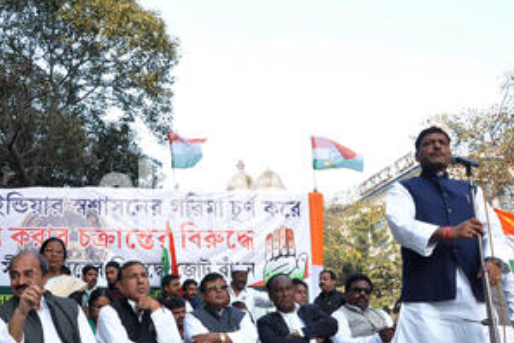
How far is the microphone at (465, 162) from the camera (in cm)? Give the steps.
Edge pixels: (451, 158), (478, 165)
True size across the view ≈ 14.9 cm
Size in the image = √((478 − 451)² + (165 − 158)²) = 28 px
Focal length ≈ 570 px
Distance from the camera = focal length × true size ÷ size in the image = 570 × 14.9 ÷ 28 = 303.3 cm
